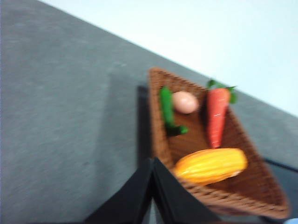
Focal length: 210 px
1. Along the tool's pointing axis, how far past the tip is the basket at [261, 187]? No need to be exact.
Around 15 cm
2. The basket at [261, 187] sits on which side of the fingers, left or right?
Right
